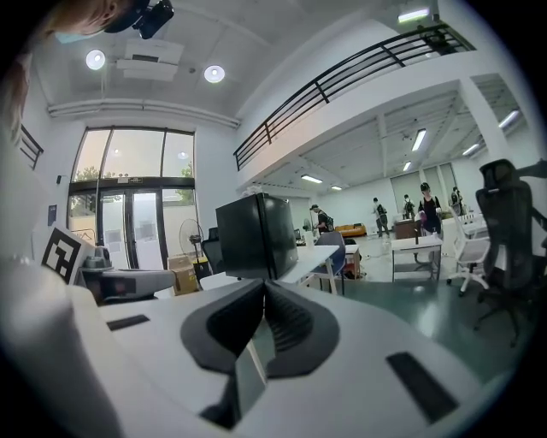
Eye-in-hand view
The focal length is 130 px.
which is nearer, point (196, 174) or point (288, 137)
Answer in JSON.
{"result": "point (288, 137)"}

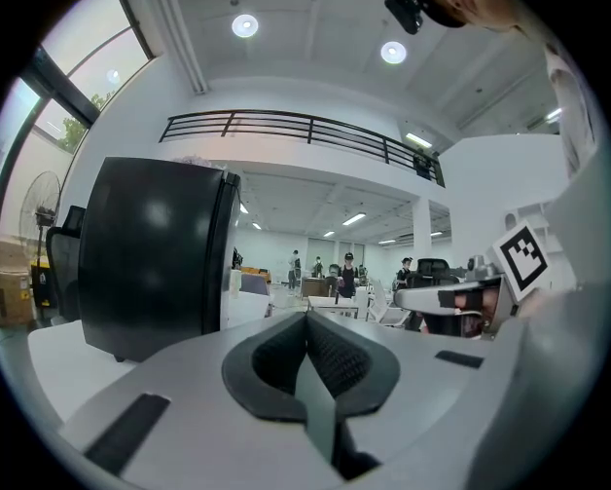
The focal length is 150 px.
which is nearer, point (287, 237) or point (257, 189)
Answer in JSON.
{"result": "point (257, 189)"}

